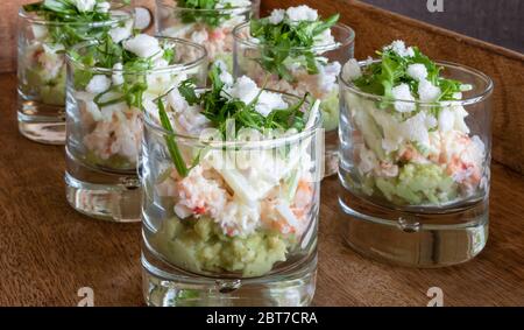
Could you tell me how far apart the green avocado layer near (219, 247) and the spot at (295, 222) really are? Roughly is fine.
1 inch
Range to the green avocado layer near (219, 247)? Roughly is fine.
19 inches
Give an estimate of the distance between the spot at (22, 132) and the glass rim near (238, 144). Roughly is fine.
10 inches
